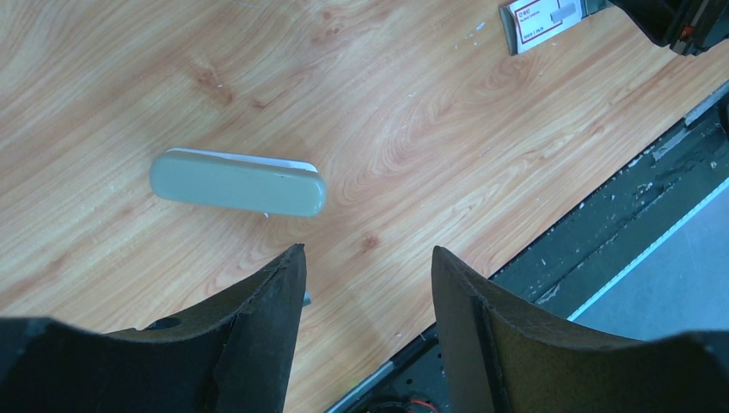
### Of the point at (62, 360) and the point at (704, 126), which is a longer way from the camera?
The point at (704, 126).

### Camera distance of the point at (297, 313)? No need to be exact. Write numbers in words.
One hundred twenty-eight millimetres.

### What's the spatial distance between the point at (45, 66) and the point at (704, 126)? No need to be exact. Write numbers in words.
Six hundred eight millimetres.

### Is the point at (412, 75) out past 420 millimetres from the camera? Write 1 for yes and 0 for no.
0

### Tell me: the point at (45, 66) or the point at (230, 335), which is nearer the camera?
The point at (230, 335).

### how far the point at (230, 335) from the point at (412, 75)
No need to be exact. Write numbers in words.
Two hundred sixty-three millimetres.

